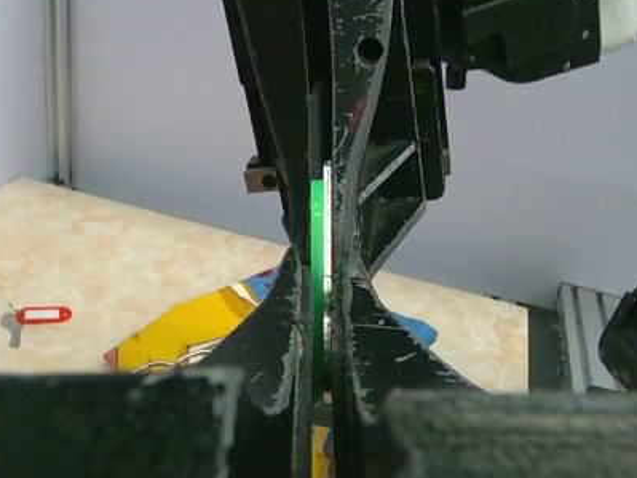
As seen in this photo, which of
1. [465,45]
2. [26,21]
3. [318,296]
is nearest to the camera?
[318,296]

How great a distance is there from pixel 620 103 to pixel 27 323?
0.659 m

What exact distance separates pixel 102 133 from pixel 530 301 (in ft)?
2.094

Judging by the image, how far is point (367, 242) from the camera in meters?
0.189

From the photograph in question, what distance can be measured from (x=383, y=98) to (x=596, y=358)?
1.783ft

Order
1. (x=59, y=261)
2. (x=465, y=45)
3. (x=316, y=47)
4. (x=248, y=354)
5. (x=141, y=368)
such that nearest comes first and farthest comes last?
(x=248, y=354), (x=316, y=47), (x=465, y=45), (x=141, y=368), (x=59, y=261)

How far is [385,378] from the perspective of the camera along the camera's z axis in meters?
0.079

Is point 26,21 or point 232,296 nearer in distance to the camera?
point 232,296

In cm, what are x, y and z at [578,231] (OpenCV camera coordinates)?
(31.6, -1.0, 75.4)

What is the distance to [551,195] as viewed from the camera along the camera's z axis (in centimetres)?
74.7

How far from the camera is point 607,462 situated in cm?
3.2

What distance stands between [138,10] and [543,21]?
67.2 centimetres

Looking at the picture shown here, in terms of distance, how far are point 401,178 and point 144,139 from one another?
28.96 inches

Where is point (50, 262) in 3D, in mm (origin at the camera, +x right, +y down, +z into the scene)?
(-294, 26, 689)

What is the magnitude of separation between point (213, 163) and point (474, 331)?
1.378 feet

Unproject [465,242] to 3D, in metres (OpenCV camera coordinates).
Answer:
(0.188, 0.003, 0.802)

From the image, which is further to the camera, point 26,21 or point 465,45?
point 26,21

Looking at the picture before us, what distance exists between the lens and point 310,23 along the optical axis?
188 mm

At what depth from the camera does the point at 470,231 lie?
0.794 metres

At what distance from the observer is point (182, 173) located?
2.904 ft

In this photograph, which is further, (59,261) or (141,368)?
(59,261)

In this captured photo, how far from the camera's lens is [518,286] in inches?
31.68

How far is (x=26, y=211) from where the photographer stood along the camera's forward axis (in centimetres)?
78.8
